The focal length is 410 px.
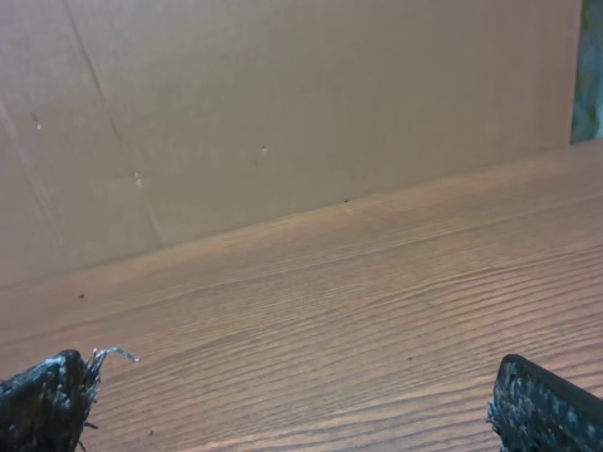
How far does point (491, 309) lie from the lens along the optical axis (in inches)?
14.14

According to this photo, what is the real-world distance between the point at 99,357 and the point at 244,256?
8.29 inches

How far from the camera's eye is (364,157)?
2.036 ft

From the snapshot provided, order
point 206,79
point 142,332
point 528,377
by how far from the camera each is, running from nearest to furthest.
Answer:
point 528,377 → point 142,332 → point 206,79

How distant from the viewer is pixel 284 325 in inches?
15.96

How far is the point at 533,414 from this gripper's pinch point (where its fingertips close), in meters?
0.05

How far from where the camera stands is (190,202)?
623 mm

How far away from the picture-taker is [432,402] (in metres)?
0.29

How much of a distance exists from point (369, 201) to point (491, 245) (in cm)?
21.2

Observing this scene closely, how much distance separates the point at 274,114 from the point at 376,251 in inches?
9.77

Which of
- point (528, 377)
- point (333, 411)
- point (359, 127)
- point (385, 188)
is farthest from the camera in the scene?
point (385, 188)

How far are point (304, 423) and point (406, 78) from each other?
47.5 centimetres

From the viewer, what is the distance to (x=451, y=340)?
33.8cm

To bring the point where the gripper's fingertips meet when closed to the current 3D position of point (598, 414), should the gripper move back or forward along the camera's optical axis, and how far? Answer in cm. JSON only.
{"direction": "back", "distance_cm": 3.0}

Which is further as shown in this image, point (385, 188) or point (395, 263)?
point (385, 188)

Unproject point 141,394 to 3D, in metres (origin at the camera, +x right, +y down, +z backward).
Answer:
(-0.143, 0.151, -0.362)

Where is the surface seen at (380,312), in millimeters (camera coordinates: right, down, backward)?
(75, 82, -391)

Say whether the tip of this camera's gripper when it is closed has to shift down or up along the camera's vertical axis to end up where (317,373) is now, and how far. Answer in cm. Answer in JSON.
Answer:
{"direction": "down", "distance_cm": 8.9}

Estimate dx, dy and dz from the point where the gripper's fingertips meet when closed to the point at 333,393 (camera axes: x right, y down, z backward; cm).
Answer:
(2.6, 9.7, -22.3)

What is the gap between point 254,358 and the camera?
37.3 cm

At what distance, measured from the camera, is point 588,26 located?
57.2 cm

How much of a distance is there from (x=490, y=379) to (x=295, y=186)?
0.40 meters

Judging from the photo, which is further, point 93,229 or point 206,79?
point 93,229

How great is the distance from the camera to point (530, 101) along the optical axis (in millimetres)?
608

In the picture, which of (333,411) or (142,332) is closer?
(333,411)

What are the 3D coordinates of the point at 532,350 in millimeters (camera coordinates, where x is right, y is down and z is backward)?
(176, 96, -311)

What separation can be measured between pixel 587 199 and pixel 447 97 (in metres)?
0.23
